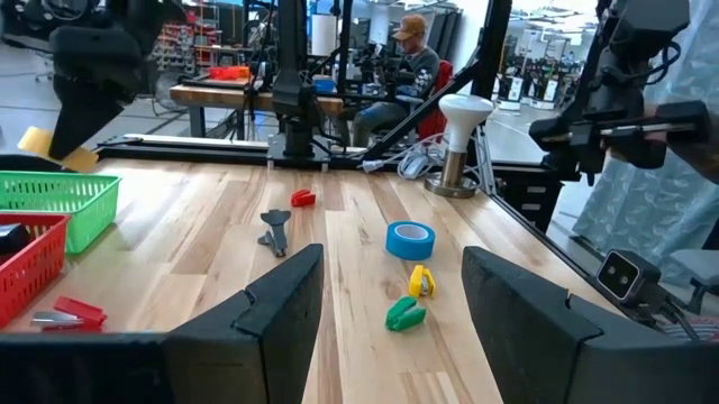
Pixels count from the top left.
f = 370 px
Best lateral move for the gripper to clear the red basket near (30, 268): right.
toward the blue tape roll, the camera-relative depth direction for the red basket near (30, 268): farther
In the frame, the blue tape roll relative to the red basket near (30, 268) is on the right.
